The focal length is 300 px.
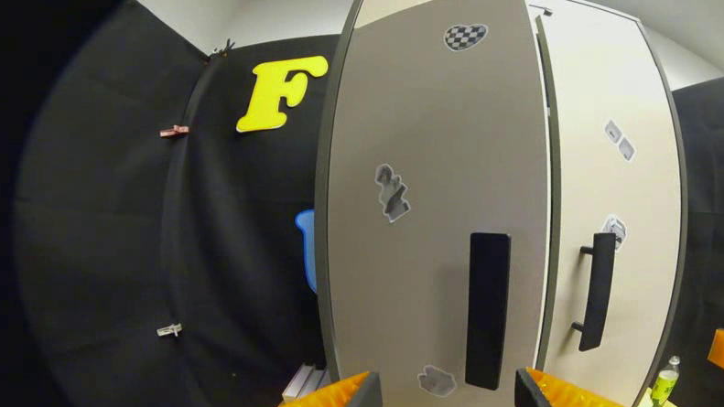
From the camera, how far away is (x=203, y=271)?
85.6 centimetres

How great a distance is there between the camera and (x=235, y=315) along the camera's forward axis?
2.807 ft

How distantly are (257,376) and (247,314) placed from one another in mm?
272

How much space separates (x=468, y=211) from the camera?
0.790 feet

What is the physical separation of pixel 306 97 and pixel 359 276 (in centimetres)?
82.7

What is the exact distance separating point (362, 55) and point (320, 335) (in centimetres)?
88.2

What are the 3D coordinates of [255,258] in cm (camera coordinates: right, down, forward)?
(-35.0, 18.4, 88.8)

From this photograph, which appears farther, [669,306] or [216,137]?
[216,137]

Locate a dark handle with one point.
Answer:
(488,310)

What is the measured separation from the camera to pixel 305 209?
2.997 feet

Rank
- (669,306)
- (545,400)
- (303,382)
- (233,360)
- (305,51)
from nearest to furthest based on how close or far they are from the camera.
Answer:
(545,400)
(669,306)
(303,382)
(233,360)
(305,51)

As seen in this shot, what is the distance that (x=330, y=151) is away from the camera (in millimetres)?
392

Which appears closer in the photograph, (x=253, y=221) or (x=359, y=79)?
(x=359, y=79)

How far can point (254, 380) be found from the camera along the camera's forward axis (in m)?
0.830

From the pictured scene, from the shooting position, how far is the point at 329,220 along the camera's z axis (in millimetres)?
379

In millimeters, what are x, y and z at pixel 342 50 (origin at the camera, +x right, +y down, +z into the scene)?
(-49, -270, 404)

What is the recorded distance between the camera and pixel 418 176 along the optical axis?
0.930ft

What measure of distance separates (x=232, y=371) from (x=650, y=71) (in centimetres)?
139.1
